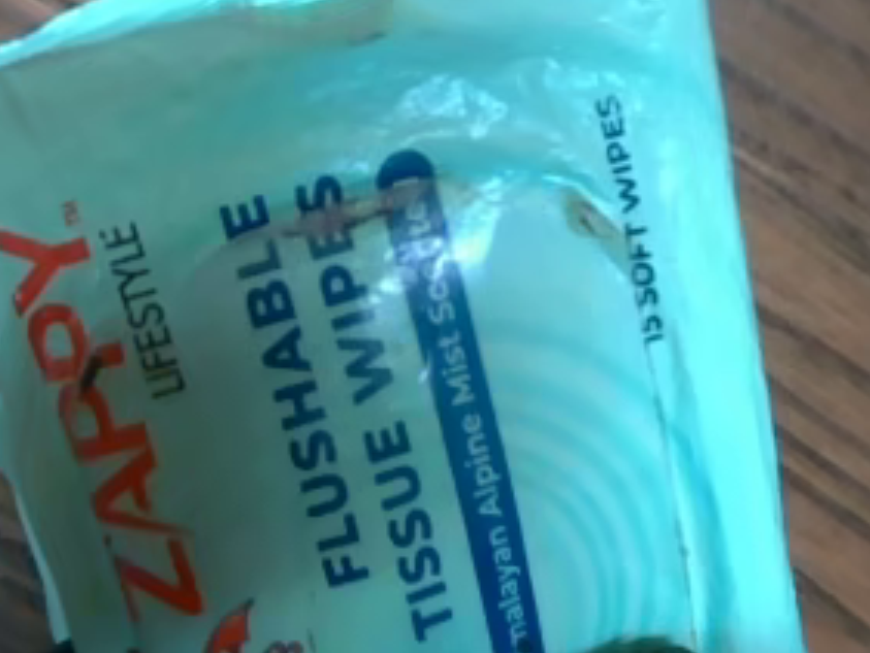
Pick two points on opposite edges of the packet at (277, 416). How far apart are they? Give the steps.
Real span ≈ 6.6 cm
Edge pixels: (14, 483), (746, 297)
Span in pixels = √((746 - 14)² + (483 - 297)²) = 755 px
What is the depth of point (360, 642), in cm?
8.0
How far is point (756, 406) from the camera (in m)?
0.097
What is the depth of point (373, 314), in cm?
7.7
